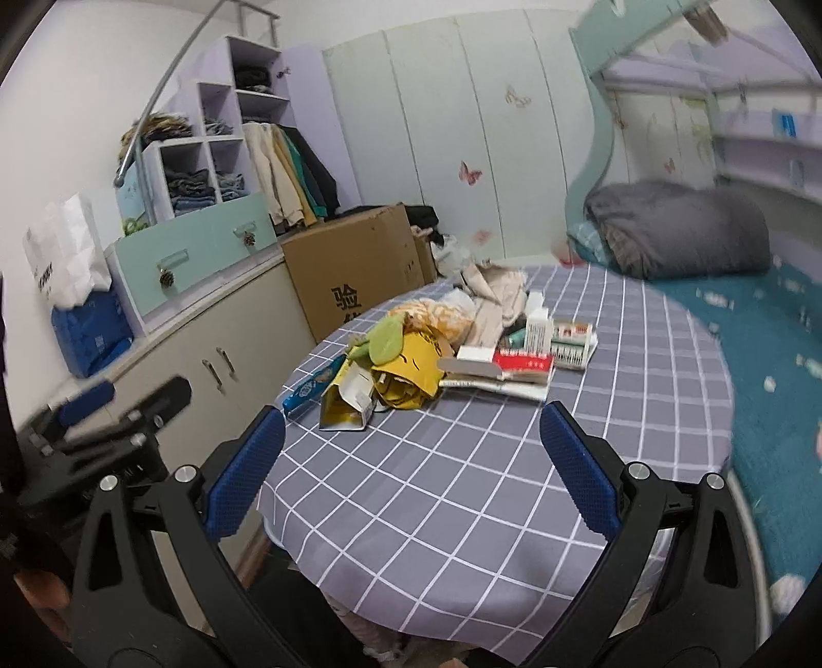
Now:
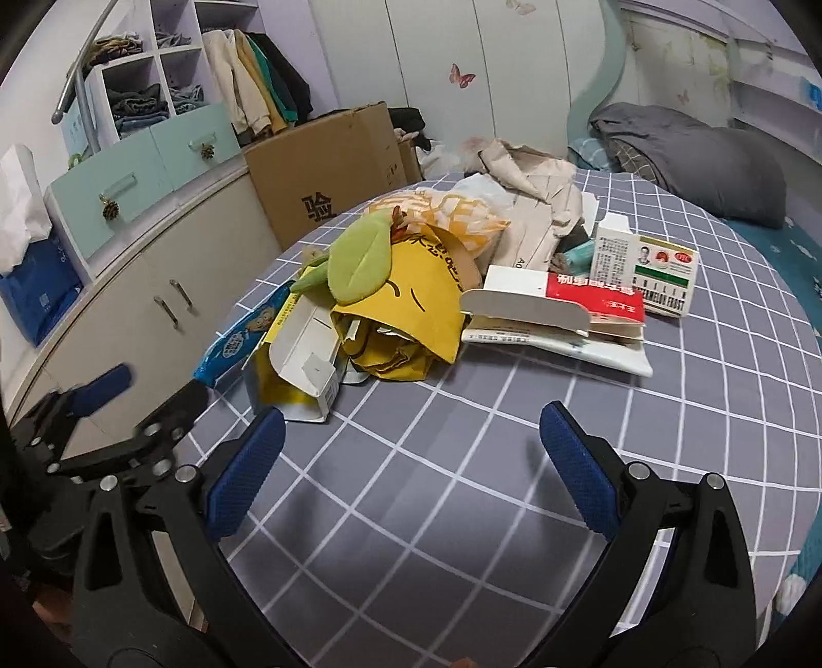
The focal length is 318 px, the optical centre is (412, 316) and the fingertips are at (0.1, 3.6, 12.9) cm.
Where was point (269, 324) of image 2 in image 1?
[332, 377]
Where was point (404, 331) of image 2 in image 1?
[408, 379]
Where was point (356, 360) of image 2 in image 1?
[383, 396]
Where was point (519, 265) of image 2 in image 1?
[480, 345]
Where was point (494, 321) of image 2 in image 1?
[458, 375]
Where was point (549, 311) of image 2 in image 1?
[488, 369]
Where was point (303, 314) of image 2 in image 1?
[354, 371]
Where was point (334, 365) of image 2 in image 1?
[371, 398]
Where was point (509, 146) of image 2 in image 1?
[481, 266]
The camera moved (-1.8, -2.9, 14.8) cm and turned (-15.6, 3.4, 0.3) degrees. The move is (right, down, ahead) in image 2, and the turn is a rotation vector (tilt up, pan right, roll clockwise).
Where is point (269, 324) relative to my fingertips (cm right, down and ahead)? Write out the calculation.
In image 1: (332, 377)
Lens distortion: too large to triangulate
Estimated depth ≈ 21.5 cm
Right of the camera ≈ -10.4 cm
Down from the camera ≈ 0.6 cm
Offset = (right, down, depth) - fingertips = (-10.4, 0.6, 21.5) - (0.1, 3.6, 12.9) = (-10.5, -3.0, 8.6) cm
If I closed now, would that point be between the fingertips? no
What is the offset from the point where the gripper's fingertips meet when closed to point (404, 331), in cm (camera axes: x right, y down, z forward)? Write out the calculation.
In image 1: (408, 379)
Lens distortion: small
With the camera's turn undone = (408, 379) rotated by (15.6, -3.4, -0.3) degrees = (389, 292)
Parallax in y = 292 - 331 = -39 px
Pixels from centre = 292 - 316 = -24 px
Depth = (focal length · move down - pixels from centre · move ahead) / parallax = (318 · (-2.9) - (-24) · 14.8) / (-39) = (-922.2 - (-355.2)) / (-39) = -567 / (-39) = 14.5 cm
Right of the camera = (x - centre x) · depth / focal length = (404 - 412) · 14.5 / 318 = -0.4 cm
Down from the camera = (y - centre y) · depth / focal length = (331 - 316) · 14.5 / 318 = 0.7 cm
Offset = (right, down, depth) - fingertips = (-0.4, 0.7, 14.5) - (0.1, 3.6, 12.9) = (-0.5, -2.9, 1.6) cm
If I closed now, would that point be between the fingertips? no
